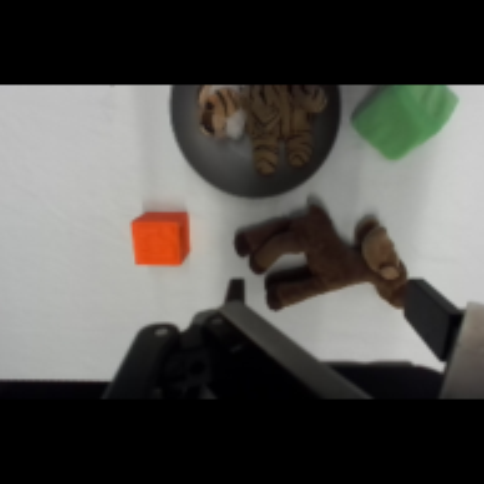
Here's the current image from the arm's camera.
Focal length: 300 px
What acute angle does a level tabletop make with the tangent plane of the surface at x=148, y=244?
2 deg
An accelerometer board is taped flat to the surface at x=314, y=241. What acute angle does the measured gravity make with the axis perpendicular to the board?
15 deg
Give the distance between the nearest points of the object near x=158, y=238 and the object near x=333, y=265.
6.0 centimetres
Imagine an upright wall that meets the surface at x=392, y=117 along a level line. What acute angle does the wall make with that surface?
52 deg
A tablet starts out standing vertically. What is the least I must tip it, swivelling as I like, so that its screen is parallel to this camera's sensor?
72 deg
